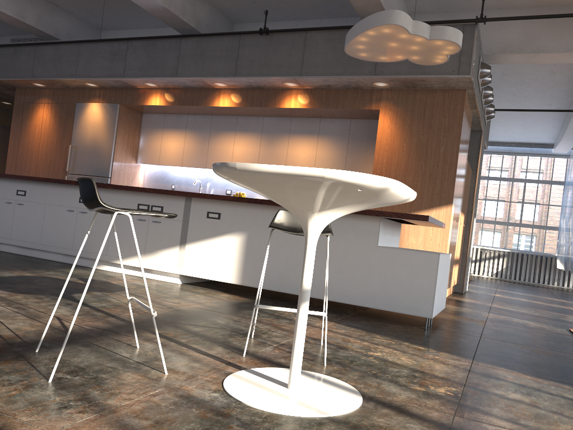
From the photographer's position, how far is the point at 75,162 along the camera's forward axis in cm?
853

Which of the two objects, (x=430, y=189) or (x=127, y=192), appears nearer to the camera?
(x=127, y=192)

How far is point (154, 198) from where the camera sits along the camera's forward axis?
5.31 m

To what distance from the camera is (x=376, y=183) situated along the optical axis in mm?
1812

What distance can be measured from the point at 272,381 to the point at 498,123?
11.8 meters

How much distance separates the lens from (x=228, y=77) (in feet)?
22.8

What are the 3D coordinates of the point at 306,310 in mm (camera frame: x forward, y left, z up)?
(2208, 3, -377)

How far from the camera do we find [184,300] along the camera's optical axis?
4.20 metres

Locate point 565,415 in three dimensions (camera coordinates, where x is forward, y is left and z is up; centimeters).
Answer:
(233, -121, -89)

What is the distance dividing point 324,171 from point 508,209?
1406 cm

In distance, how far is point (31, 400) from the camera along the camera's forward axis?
1.76 m

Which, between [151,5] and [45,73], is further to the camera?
[45,73]

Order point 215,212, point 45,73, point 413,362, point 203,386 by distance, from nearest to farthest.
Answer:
point 203,386
point 413,362
point 215,212
point 45,73

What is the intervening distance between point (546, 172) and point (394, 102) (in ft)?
31.5

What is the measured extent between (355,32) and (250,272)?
2555 millimetres

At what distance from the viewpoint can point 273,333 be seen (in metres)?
3.33

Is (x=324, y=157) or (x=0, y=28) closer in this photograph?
(x=324, y=157)

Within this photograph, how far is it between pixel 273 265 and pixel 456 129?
3079 millimetres

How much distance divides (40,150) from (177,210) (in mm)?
5254

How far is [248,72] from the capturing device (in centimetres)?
683

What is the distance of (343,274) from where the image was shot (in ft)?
14.7

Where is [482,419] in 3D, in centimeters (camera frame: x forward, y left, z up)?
(214, -76, -83)

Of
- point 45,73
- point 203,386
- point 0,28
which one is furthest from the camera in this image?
point 0,28
